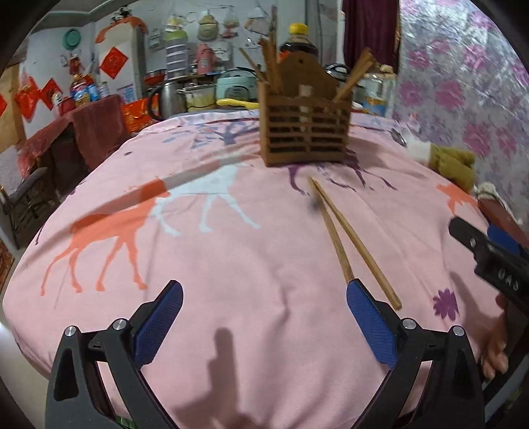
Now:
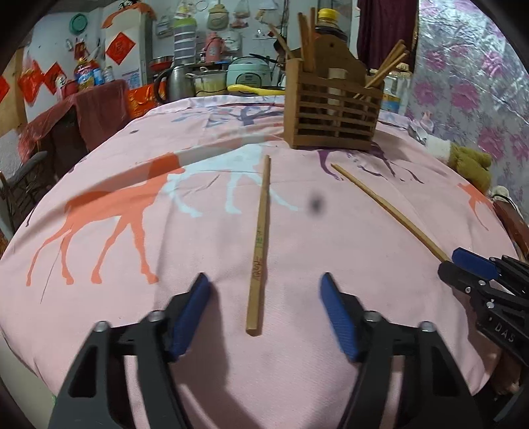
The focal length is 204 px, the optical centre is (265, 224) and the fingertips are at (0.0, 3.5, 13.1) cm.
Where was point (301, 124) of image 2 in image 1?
[272, 143]
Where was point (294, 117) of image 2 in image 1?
[266, 137]
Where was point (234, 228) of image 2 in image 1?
[206, 245]
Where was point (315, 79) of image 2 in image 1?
[283, 100]
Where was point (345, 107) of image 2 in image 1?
[314, 123]
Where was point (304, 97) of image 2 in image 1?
[272, 118]
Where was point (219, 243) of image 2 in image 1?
[194, 258]
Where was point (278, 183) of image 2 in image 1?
[247, 202]
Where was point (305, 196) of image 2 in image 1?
[269, 213]
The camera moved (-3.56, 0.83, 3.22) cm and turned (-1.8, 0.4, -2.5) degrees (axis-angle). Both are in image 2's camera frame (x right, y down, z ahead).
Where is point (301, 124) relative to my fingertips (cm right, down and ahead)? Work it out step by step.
In image 1: (272, 143)
Lens distortion: too large to triangulate
Estimated depth ≈ 25.7 cm
Right of the camera ≈ 5.1 cm
Down from the camera ≈ -14.1 cm
Offset = (right, down, depth) − fingertips = (5.1, -14.1, 25.7) − (0.0, 3.5, 13.1) = (5.1, -17.6, 12.6) cm
Between the fingers? no
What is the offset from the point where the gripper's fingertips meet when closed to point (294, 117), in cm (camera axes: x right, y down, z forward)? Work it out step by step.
In image 1: (266, 137)
Lens distortion: too large to triangulate
Estimated depth ≈ 25.2 cm
Right of the camera ≈ 4.0 cm
Down from the camera ≈ -14.9 cm
Offset = (right, down, depth) − fingertips = (4.0, -14.9, 25.2) − (0.0, 3.5, 13.1) = (4.0, -18.4, 12.1) cm
Between the fingers? no
